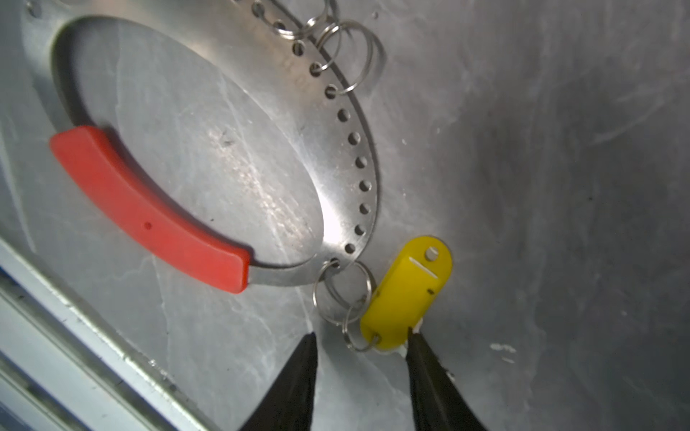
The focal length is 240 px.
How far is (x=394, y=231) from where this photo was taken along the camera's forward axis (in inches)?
3.79

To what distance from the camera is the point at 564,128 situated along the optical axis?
90 mm

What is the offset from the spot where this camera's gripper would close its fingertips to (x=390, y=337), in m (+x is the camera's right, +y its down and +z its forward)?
(0.013, 0.000, 0.006)

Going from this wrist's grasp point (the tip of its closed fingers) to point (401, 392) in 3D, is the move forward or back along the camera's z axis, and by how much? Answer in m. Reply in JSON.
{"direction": "back", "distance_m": 0.028}

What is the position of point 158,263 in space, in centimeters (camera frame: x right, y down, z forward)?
(-8.3, 2.1, 9.8)

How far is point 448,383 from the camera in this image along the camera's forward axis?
0.222ft

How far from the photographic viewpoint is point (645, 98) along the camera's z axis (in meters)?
0.09

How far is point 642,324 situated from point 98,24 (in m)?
0.24

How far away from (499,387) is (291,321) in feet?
0.32

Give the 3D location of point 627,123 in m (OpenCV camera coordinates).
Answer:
(0.099, -0.029, 0.090)

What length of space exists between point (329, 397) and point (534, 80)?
0.15 metres

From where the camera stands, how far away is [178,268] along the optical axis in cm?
9.7

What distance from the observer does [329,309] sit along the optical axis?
0.335ft

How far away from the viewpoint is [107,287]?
10.0 cm

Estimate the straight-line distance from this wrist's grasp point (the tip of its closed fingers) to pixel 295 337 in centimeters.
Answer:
2.9

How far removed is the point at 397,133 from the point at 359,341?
0.270 ft

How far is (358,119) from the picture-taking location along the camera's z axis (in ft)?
0.29

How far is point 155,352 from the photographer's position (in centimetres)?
10.5

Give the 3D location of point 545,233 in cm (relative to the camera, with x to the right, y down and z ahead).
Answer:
(7.3, 1.0, 9.7)

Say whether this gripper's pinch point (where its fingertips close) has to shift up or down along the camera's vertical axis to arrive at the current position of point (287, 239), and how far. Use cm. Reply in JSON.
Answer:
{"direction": "up", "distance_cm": 3.9}

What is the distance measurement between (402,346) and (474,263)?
4.4cm

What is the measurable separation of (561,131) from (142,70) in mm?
153
